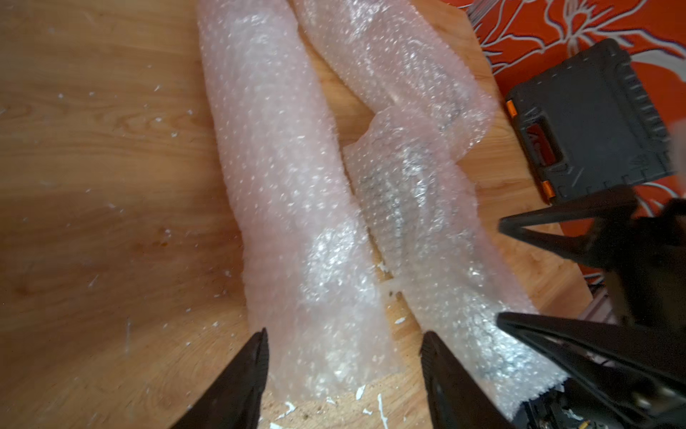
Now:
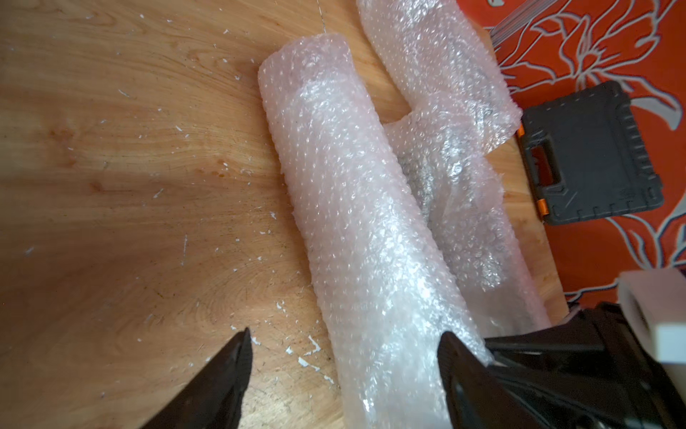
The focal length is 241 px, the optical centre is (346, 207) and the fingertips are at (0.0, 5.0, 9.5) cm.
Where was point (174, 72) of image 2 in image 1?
[102, 146]
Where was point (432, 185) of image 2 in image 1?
[399, 208]
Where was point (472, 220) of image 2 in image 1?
[444, 241]
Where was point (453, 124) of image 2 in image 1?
[410, 140]
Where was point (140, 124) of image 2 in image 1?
[66, 211]
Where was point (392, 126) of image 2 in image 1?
[351, 148]
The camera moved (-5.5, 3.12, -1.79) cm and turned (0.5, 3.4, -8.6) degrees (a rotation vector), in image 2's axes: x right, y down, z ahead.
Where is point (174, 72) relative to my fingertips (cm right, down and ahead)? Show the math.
In image 1: (102, 146)
Lens distortion: small
With the camera's turn undone = (102, 146) rotated by (-0.5, -3.4, 8.6) degrees = (85, 105)
Disparity in x = 85 − 174 = -89 px
Pixels from centre = 85 − 346 = -261 px
Depth = (focal length × move right − pixels from centre × move ahead) ÷ disparity = (241 × (-5.5) − (-261) × (-1.79)) ÷ (-89) = (-1325.5 − 467.19) ÷ (-89) = -1792.69 ÷ (-89) = 20.1 cm
Right of the camera ≈ -14.4 cm
Down from the camera ≈ -10.6 cm
From the fingertips = (right, down, depth) − fingertips = (-14.4, -10.6, 20.1) − (0.0, 5.0, 9.5) = (-14.4, -15.6, 10.6) cm
Would the fingertips close on that exact spot? no
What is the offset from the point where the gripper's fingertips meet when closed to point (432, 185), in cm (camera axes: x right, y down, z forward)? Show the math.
In image 1: (399, 208)
Lens distortion: small
With the camera's turn undone = (399, 208) rotated by (-0.5, -3.4, 8.6) degrees = (383, 217)
Disparity in x = 383 − 432 = -49 px
Pixels from centre = 383 − 346 = 37 px
Depth = (focal length × move right − pixels from centre × move ahead) ÷ disparity = (241 × (-5.5) − 37 × (-1.79)) ÷ (-49) = (-1325.5 − (-66.23)) ÷ (-49) = -1259.27 ÷ (-49) = 25.7 cm
Right of the camera ≈ 9.1 cm
Down from the camera ≈ -2.2 cm
From the fingertips = (right, down, depth) − fingertips = (9.1, -2.2, 25.7) − (0.0, 5.0, 9.5) = (9.1, -7.2, 16.2) cm
Would the fingertips close on that exact spot? no
